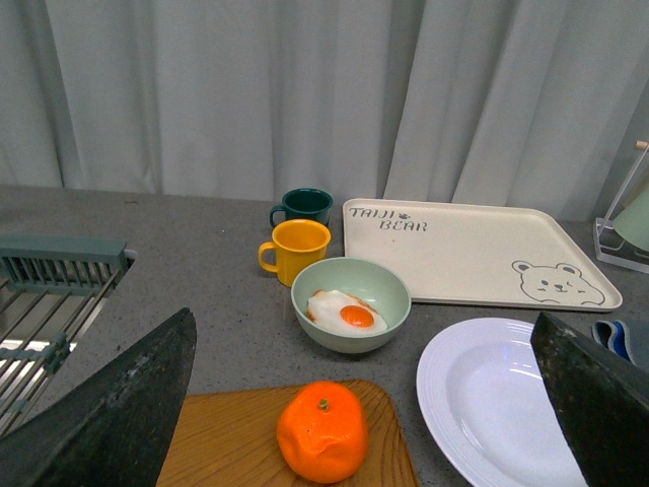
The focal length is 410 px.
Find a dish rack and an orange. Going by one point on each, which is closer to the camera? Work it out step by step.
Dish rack: at (51, 294), depth: about 59.7 cm
Orange: at (322, 431), depth: about 30.0 cm
Compare the depths: 30.0 < 59.7
Closer to the camera: orange
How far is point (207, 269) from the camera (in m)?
0.57
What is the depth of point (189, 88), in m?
0.64
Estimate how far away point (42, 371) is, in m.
0.47
